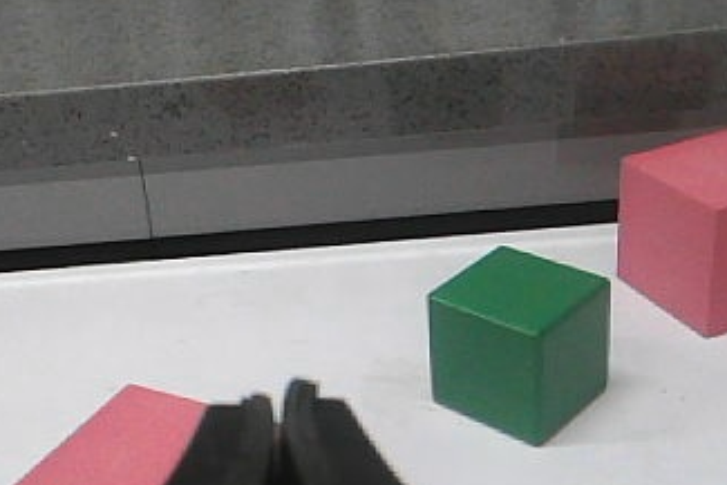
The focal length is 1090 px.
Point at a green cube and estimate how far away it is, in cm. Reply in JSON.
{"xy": [520, 325], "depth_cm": 38.7}
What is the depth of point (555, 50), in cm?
50.8
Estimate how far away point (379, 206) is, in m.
0.56
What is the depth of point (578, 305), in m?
0.40
